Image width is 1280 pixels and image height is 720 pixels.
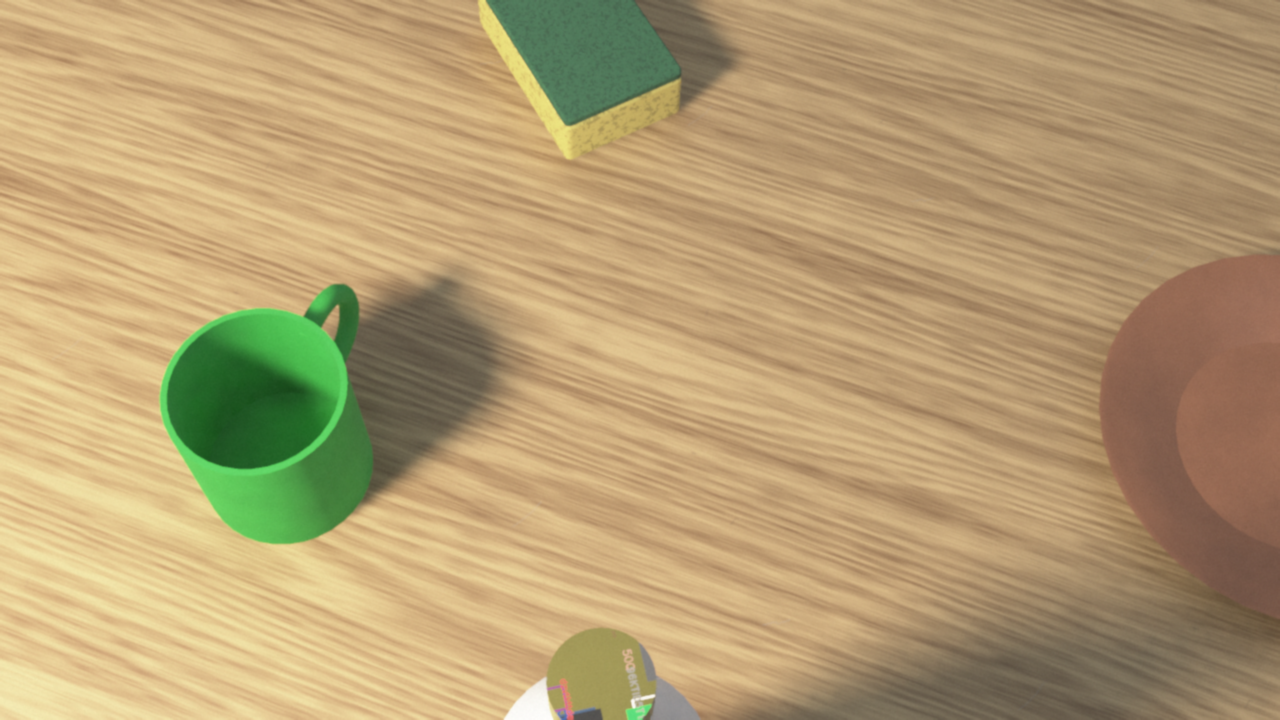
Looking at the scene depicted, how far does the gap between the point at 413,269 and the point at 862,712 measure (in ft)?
1.059

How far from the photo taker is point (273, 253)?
0.830 metres

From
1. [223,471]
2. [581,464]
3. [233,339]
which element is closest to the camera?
[223,471]

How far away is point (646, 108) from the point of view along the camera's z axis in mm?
854

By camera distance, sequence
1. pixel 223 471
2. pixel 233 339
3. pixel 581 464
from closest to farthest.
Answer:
pixel 223 471 < pixel 233 339 < pixel 581 464

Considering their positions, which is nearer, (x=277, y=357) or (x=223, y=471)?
(x=223, y=471)

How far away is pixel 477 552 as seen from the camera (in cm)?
75.8

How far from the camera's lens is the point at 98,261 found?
0.826 metres

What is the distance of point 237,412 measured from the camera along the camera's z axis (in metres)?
0.784

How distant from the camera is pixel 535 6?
0.860m

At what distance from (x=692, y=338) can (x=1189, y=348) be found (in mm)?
255

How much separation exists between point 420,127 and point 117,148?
0.542 feet

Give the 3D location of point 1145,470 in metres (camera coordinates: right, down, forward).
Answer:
(0.248, 0.054, 0.769)

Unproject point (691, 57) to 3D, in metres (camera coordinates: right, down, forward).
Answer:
(0.029, -0.172, 0.893)

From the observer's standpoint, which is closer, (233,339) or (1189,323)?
(233,339)

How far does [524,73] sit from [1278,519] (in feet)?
1.484

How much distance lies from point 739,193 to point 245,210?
0.873 feet

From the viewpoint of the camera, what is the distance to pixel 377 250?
832mm

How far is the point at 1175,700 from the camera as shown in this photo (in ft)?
2.401

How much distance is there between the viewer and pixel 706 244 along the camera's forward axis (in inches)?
32.99

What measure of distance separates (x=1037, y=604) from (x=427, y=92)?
1.404ft

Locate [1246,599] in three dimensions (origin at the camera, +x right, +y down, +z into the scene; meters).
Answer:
(0.283, 0.112, 0.734)
